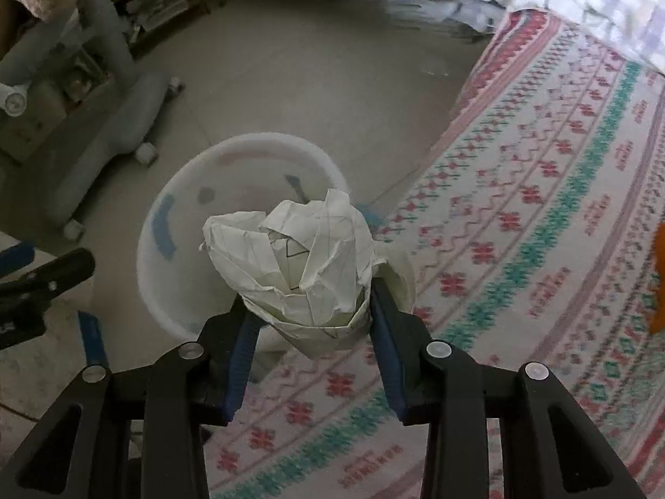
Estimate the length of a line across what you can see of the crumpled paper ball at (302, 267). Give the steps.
Real span ≈ 4.8 cm
Edge pixels: (248, 309), (365, 219)
Span in pixels = sqrt((365 - 248)^2 + (309 - 219)^2) = 148 px
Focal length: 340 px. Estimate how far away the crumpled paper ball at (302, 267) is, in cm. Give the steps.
Distance = focal length * real span / span in pixels = 340 * 4.8 / 148 = 11.0 cm
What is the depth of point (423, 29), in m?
0.794
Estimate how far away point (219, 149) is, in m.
0.293
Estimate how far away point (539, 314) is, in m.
0.151
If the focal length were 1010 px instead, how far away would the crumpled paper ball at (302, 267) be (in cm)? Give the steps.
Distance = focal length * real span / span in pixels = 1010 * 4.8 / 148 = 32.8 cm
